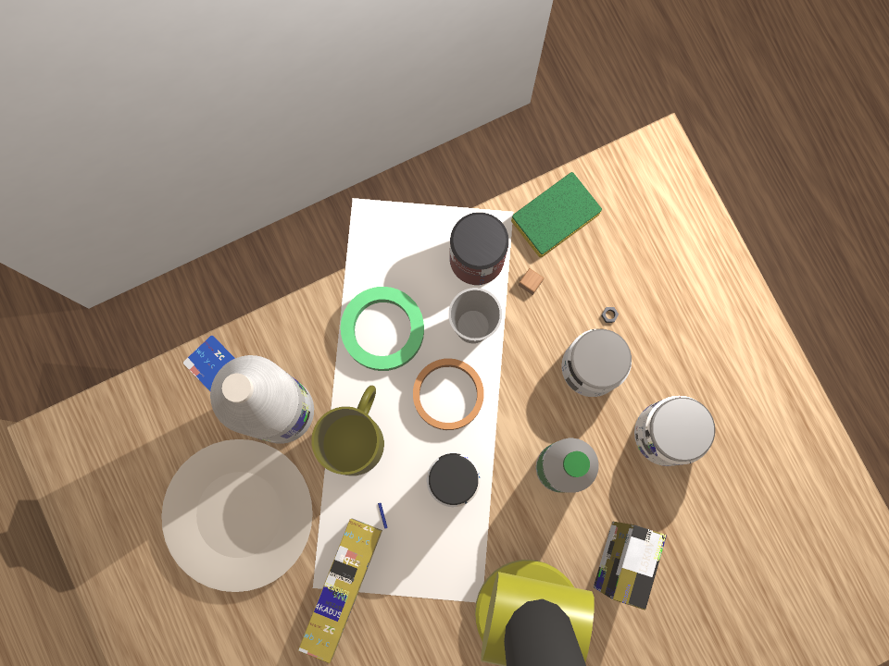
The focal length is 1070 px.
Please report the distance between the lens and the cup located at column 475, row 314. approx. 4.7 feet
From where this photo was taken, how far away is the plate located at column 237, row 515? approx. 4.6 feet
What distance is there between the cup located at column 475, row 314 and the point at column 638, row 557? approx. 1.3 feet
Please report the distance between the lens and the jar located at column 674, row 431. approx. 4.3 feet
